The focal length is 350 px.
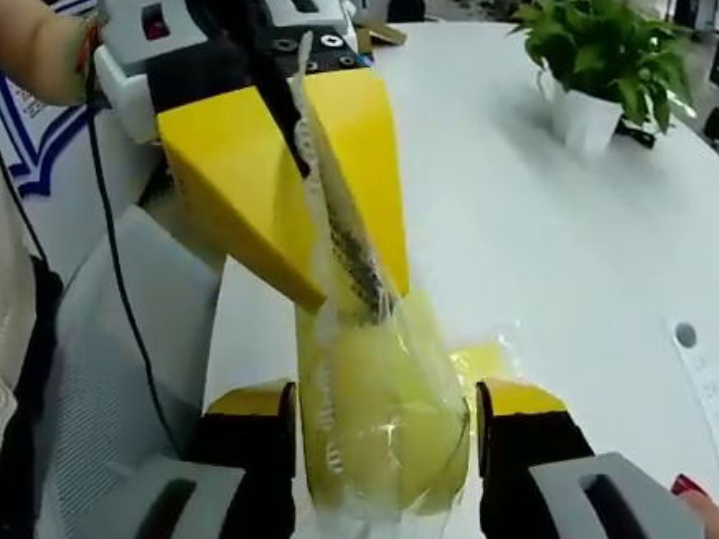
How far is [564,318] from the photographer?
35.9 cm

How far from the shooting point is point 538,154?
1.861ft

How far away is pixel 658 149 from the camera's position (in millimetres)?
553

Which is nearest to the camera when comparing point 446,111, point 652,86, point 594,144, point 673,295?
point 673,295

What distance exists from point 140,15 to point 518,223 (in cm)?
49.5

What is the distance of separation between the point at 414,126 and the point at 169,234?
0.511m

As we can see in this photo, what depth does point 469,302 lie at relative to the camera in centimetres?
39.4

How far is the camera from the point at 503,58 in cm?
94.0

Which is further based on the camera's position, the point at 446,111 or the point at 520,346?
the point at 446,111

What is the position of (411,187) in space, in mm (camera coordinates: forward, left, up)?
(537, -82, 130)

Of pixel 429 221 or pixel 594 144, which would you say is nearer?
pixel 429 221

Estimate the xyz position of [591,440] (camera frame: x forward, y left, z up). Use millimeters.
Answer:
(264, -227, -183)

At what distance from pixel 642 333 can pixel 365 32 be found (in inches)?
46.00

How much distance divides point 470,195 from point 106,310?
0.515 m

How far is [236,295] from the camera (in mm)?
439

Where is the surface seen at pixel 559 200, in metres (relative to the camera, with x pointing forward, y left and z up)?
(0.484, -0.320, 0.105)

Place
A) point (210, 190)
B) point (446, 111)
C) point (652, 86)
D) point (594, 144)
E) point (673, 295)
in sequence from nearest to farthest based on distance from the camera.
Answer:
1. point (210, 190)
2. point (673, 295)
3. point (652, 86)
4. point (594, 144)
5. point (446, 111)

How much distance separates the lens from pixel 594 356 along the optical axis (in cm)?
32.1

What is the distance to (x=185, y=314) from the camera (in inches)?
15.61

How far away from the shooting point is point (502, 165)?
551 millimetres

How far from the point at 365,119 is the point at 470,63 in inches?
43.44

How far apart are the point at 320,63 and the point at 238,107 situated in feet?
0.074
